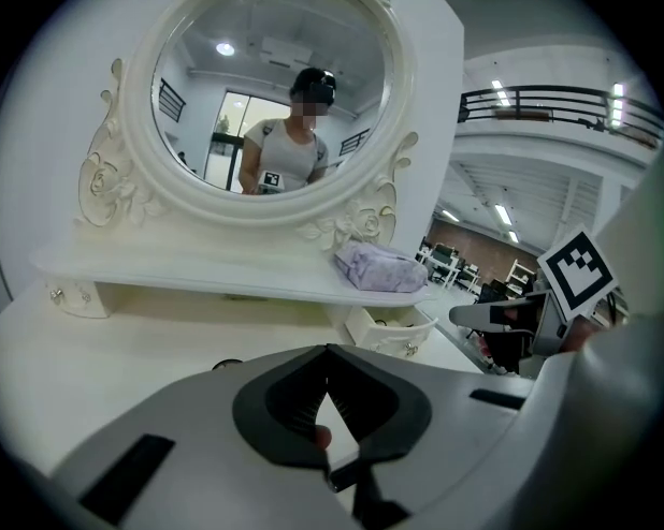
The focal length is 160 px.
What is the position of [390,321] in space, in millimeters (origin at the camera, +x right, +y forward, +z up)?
(128, 335, -123)

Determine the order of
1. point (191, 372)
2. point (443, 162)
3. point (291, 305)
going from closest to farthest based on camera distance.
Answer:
point (191, 372) < point (291, 305) < point (443, 162)

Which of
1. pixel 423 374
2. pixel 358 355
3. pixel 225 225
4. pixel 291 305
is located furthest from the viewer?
pixel 291 305

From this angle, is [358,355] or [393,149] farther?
[393,149]

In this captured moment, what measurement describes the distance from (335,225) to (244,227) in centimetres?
16.6

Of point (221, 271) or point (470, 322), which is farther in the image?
point (221, 271)

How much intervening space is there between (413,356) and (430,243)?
507.3 centimetres

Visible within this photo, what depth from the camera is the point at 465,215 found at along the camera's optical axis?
11.786ft

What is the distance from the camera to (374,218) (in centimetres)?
31.6

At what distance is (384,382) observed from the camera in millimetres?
61

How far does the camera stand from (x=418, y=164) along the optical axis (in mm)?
358

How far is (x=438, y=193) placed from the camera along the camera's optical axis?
17.25 inches

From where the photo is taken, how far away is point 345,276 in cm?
29.1

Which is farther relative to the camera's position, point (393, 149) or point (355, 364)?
point (393, 149)

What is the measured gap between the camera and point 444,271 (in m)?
4.270

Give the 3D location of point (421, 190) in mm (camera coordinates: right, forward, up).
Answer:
(251, 400, 208)

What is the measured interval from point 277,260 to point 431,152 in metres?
0.485

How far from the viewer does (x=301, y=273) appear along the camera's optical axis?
26.2 centimetres

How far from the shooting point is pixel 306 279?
24.3cm

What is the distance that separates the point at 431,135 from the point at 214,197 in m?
0.528

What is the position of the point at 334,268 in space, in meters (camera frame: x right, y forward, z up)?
(0.005, 0.316, -0.007)

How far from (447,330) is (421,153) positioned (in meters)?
2.886

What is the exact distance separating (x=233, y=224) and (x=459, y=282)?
607.8 cm
